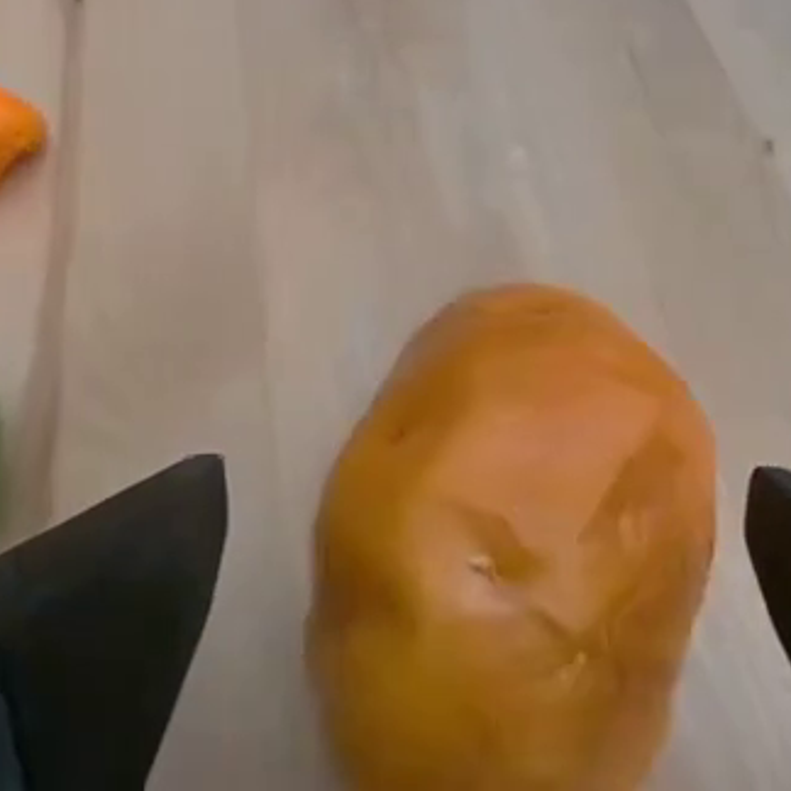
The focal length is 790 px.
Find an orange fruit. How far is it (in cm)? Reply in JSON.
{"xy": [518, 521], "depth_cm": 10.7}
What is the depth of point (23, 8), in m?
0.238
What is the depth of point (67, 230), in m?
0.197
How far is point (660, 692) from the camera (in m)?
0.114
